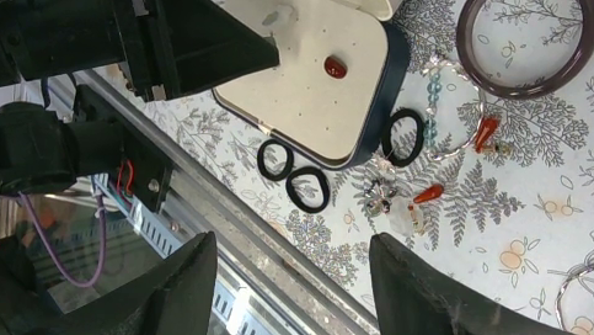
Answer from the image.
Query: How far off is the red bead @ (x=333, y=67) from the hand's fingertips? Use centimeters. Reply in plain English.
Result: The distance separating the red bead @ (x=333, y=67) from the fingertips is 19.9 centimeters.
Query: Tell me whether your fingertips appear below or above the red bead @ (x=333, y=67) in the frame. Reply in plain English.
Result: In the frame, the fingertips are below the red bead @ (x=333, y=67).
